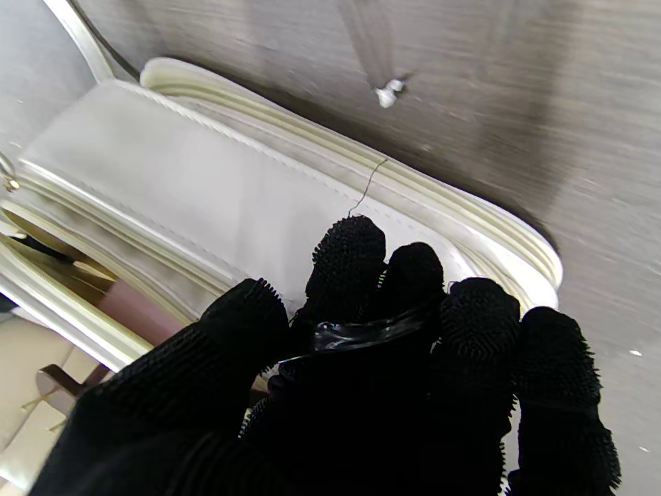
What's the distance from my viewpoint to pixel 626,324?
0.170 m
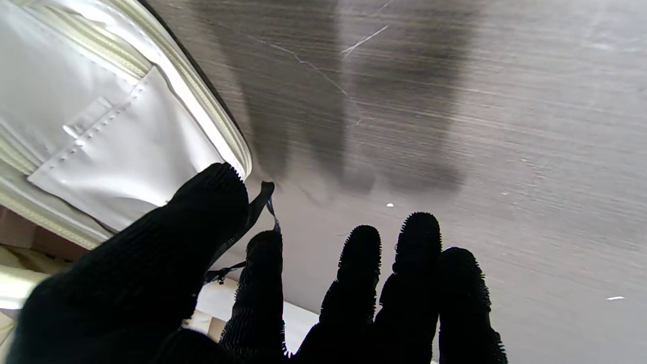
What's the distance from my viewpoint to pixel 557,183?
0.123 m
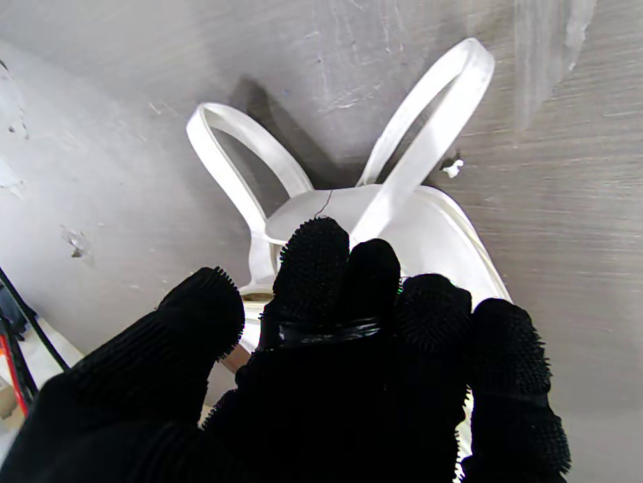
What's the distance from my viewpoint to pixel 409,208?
0.209 m
